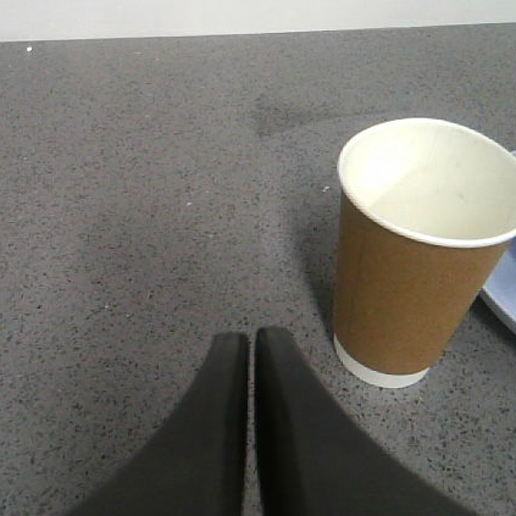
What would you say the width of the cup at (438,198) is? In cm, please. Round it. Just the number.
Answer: 7
